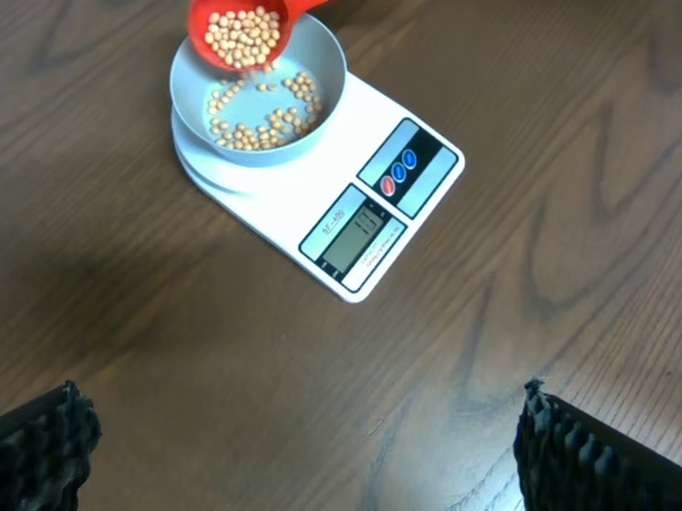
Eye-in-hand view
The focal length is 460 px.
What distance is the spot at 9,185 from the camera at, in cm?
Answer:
36.3 centimeters
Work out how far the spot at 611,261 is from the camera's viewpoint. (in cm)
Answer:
36.7 centimeters
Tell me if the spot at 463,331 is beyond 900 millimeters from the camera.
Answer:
nope
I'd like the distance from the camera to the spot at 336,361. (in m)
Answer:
0.336 meters
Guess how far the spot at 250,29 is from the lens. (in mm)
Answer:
289 millimeters
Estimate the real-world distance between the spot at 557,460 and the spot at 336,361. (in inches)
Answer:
10.0 inches
